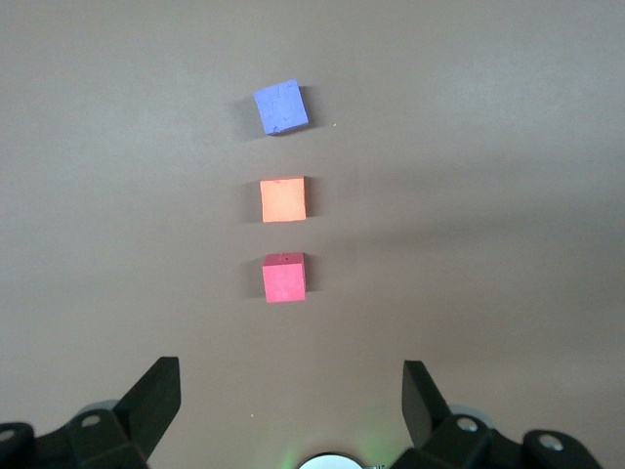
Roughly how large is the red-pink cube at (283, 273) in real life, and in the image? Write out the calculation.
Actual span ≈ 7.7 cm
Opposite edges: (282, 253), (286, 301)
Span in pixels = √((286 − 282)² + (301 − 253)²) = 48 px
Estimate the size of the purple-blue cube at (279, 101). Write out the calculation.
Actual span ≈ 6.2 cm
Opposite edges: (274, 85), (288, 130)
Span in pixels = √((288 − 274)² + (130 − 85)²) = 47 px
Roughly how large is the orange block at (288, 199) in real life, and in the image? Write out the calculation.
Actual span ≈ 6.0 cm
Opposite edges: (262, 201), (304, 198)
Span in pixels = √((304 − 262)² + (201 − 198)²) = 42 px
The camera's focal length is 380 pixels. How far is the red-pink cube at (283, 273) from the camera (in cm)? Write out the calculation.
Depth = focal length × actual span ÷ span in pixels = 380 × 7.7 ÷ 48 = 61.0 cm
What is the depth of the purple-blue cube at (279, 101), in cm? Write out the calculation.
Depth = focal length × actual span ÷ span in pixels = 380 × 6.2 ÷ 47 = 50.1 cm
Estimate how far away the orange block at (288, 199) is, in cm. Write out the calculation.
Depth = focal length × actual span ÷ span in pixels = 380 × 6.0 ÷ 42 = 54.3 cm
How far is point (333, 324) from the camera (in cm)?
65.5
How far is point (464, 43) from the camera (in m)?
0.553
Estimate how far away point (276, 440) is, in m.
0.710
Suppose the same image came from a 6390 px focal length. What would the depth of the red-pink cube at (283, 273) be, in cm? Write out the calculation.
Depth = focal length × actual span ÷ span in pixels = 6390 × 7.7 ÷ 48 = 1025.1 cm
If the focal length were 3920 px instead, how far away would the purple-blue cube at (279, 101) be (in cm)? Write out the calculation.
Depth = focal length × actual span ÷ span in pixels = 3920 × 6.2 ÷ 47 = 517.1 cm
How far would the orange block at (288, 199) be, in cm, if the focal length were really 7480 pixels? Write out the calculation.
Depth = focal length × actual span ÷ span in pixels = 7480 × 6.0 ÷ 42 = 1068.6 cm
